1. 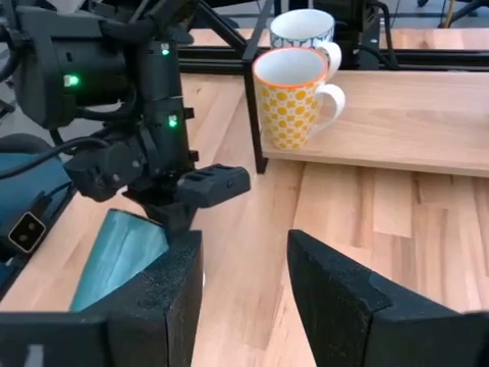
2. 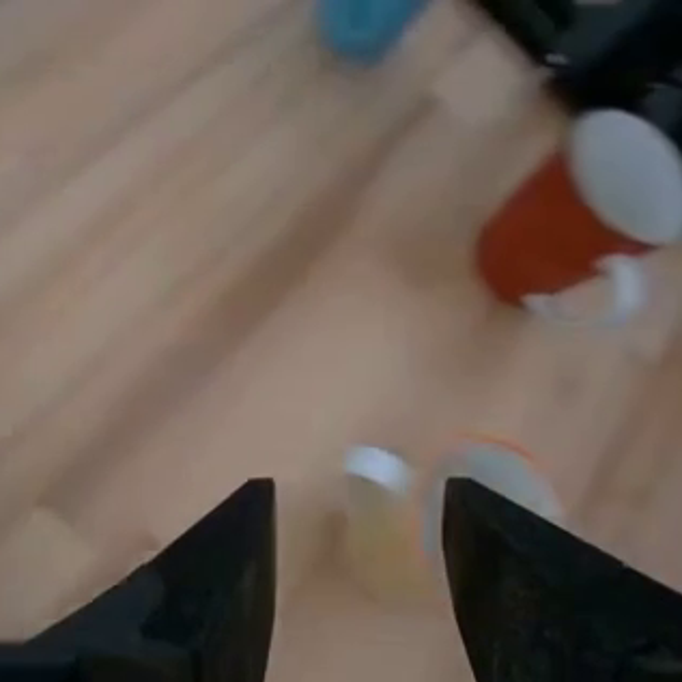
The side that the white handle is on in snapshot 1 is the right.
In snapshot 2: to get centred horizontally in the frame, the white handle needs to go left.
